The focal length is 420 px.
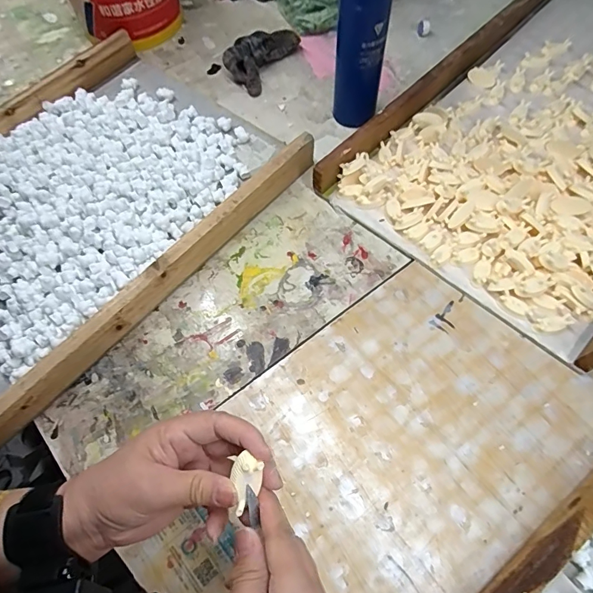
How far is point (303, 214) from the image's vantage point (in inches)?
22.72

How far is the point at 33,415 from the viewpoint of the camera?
432 millimetres

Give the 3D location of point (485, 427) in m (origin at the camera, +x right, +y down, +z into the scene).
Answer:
(0.198, 0.140, 0.422)

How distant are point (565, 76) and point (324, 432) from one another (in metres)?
0.644

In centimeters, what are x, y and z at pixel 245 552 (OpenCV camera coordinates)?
(-3.1, 15.7, 23.5)

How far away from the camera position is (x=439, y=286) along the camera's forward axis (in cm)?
50.7

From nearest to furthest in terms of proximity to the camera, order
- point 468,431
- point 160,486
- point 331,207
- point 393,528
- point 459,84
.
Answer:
point 160,486
point 393,528
point 468,431
point 331,207
point 459,84

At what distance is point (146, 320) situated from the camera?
498mm

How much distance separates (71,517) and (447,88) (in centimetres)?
72.0

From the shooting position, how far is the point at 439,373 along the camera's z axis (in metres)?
0.452

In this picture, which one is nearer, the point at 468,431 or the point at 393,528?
the point at 393,528

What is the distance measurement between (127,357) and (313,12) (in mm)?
646

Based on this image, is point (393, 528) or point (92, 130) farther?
point (92, 130)

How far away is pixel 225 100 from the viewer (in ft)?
2.273

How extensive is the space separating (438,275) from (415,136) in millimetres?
222

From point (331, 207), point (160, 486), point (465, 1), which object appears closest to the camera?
point (160, 486)

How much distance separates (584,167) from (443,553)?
0.509m

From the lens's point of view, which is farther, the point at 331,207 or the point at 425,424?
the point at 331,207

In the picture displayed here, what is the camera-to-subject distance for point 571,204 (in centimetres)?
53.0

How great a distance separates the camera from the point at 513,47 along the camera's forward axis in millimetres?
720

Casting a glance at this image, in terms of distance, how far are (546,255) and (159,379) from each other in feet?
1.510

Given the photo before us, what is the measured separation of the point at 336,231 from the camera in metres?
0.559

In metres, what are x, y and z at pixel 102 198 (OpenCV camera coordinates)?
(-0.250, -0.121, 0.553)
